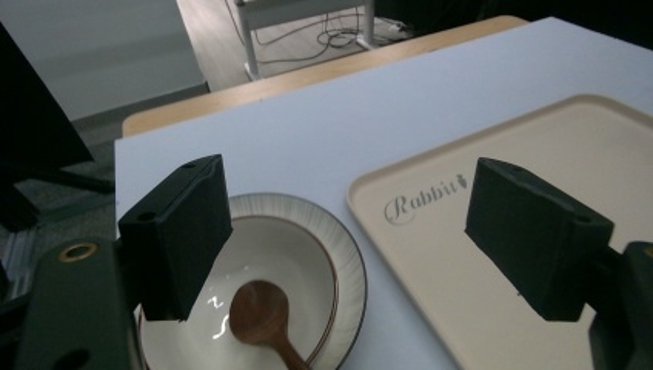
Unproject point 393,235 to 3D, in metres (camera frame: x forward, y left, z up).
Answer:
(0.305, -0.061, -0.045)

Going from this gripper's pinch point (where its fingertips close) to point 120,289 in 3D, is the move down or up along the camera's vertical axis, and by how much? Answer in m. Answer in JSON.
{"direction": "down", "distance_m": 0.023}

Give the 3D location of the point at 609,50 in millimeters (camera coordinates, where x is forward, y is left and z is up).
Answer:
(542, -462, 221)

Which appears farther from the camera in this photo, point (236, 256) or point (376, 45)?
point (376, 45)

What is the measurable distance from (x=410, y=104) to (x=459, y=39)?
290 millimetres

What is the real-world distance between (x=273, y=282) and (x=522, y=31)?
64.8 centimetres

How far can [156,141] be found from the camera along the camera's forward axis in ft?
1.414

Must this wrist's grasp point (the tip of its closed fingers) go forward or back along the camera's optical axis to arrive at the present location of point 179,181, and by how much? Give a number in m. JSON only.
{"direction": "back", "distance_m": 0.020}

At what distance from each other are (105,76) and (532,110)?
176.7cm

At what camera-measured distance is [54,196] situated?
4.325 feet

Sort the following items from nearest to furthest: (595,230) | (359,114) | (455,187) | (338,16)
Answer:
(595,230)
(455,187)
(359,114)
(338,16)

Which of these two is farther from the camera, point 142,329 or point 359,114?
point 359,114

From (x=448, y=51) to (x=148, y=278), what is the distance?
60.5 cm

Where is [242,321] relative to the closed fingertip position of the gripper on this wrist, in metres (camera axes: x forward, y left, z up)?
(0.109, 0.059, -0.093)

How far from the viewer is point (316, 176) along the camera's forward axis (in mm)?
369

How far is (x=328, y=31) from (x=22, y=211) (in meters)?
2.099

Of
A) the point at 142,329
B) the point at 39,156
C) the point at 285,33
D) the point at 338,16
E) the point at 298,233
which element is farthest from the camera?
the point at 338,16

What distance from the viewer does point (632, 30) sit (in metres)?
1.096

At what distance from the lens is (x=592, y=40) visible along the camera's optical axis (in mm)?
570

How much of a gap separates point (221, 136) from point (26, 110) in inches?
40.52

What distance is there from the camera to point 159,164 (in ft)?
1.308

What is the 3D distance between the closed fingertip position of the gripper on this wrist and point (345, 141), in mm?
308

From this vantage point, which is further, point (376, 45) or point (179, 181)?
point (376, 45)

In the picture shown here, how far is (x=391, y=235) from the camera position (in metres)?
0.305

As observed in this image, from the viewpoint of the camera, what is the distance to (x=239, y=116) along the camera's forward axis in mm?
461

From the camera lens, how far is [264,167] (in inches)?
15.14

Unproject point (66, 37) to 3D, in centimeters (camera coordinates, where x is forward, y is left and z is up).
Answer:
(139.4, 109.2, 62.0)
